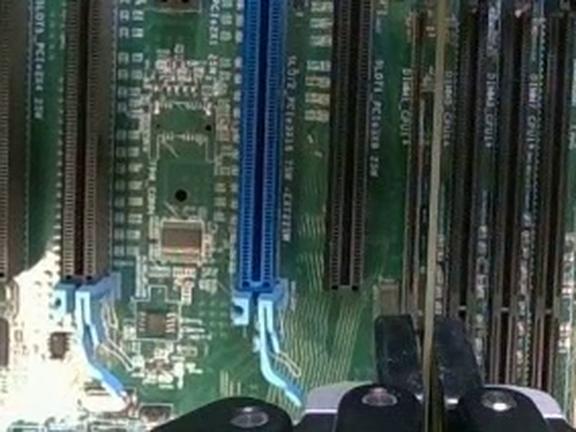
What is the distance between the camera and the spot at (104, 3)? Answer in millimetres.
182 mm or so.
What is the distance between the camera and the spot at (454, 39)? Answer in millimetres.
182 mm or so.
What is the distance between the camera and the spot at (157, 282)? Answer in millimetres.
197 mm or so.
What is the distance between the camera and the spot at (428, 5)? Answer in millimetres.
182 mm or so.
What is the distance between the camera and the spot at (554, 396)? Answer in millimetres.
194 mm or so.
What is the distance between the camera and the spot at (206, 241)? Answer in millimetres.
195 mm or so.
